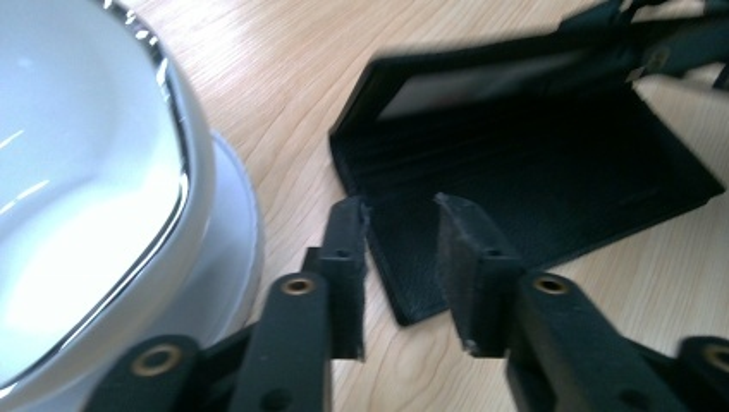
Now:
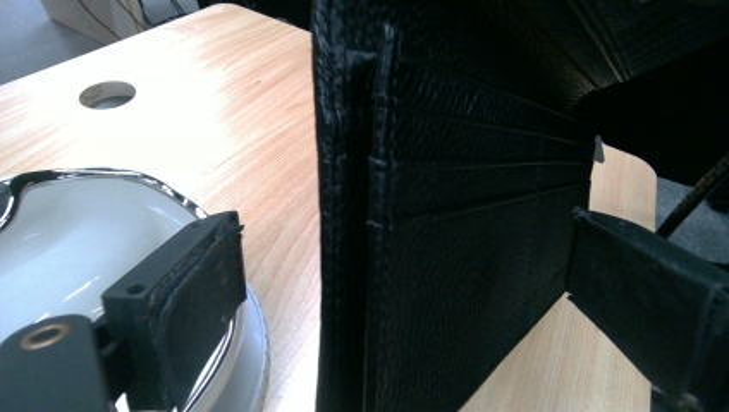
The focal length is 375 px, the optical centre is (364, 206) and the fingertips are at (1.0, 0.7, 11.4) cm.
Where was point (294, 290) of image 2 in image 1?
[300, 176]
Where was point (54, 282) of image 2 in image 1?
out of view
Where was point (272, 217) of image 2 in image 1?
[278, 84]
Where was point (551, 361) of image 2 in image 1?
[635, 287]
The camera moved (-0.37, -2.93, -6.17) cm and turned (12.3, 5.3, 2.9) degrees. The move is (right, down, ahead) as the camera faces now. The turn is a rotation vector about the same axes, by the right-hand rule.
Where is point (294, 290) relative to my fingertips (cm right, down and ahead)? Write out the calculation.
Match in image 1: (300, 176)
Lens distortion: small
Corrected for the turn = (300, 176) rotated by (-12.3, -5.3, -2.9) degrees = (264, 261)
Parallax in x = 264 - 294 = -30 px
Pixels from centre = 264 - 364 = -100 px
Depth = (focal length × move right - pixels from centre × move ahead) / parallax = (375 × (-0.37) - (-100) × (-6.17)) / (-30) = (-138.75 - 617) / (-30) = -755.75 / (-30) = 25.2 cm
Right of the camera = (x - centre x) × depth / focal length = (294 - 364) × 25.2 / 375 = -4.7 cm
Down from the camera = (y - centre y) × depth / focal length = (290 - 206) × 25.2 / 375 = 5.6 cm
Offset = (right, down, depth) - fingertips = (-4.7, 5.6, 25.2) - (1.0, 0.7, 11.4) = (-5.7, 4.9, 13.8) cm
Would closing now pinch that exact spot? no
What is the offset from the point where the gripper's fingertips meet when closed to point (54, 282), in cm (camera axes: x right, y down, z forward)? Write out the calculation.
Match in image 1: out of view, so can't triangulate
Depth ≈ 18.4 cm
Right of the camera ≈ -15.5 cm
Down from the camera ≈ 3.8 cm
Offset = (right, down, depth) - fingertips = (-15.5, 3.8, 18.4) - (1.0, 0.7, 11.4) = (-16.5, 3.1, 7.0) cm
Would closing now pinch that exact spot? no
